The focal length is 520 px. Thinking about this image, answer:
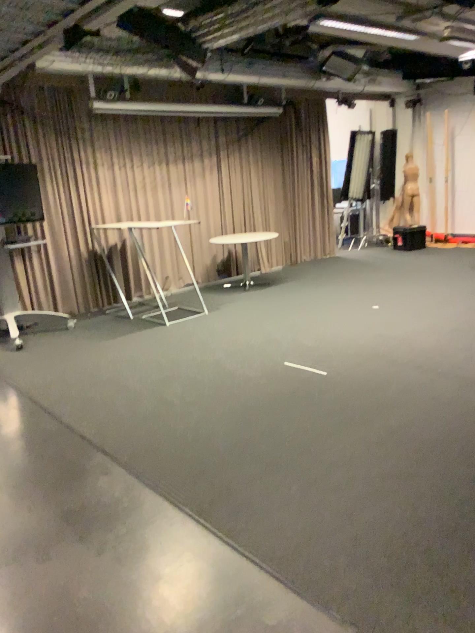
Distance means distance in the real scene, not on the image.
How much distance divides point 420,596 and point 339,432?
1.27m

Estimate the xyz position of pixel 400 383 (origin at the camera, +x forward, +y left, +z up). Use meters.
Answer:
(3.74, -1.18, -0.53)

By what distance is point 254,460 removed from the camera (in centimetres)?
286

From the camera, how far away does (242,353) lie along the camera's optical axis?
4.70m

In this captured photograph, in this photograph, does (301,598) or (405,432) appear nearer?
(301,598)

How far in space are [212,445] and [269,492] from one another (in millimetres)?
594

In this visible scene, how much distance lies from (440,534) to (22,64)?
9.38 ft

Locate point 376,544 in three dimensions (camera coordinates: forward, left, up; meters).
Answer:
(2.15, -0.57, -0.96)

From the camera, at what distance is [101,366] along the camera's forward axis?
4574 mm

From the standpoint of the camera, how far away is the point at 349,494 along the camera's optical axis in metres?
2.50

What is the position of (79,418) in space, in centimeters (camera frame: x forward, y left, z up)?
(358, 108, -74)

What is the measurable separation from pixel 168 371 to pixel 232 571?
2.44 metres

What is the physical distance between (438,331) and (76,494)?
339 centimetres

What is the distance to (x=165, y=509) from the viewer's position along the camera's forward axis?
2.50m

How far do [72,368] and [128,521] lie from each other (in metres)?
2.35

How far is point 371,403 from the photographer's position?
347 centimetres

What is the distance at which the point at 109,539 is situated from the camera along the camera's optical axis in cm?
231

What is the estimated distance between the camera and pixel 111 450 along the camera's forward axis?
3100 mm

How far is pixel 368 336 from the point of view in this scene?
486cm

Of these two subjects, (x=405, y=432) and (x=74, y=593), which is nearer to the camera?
(x=74, y=593)
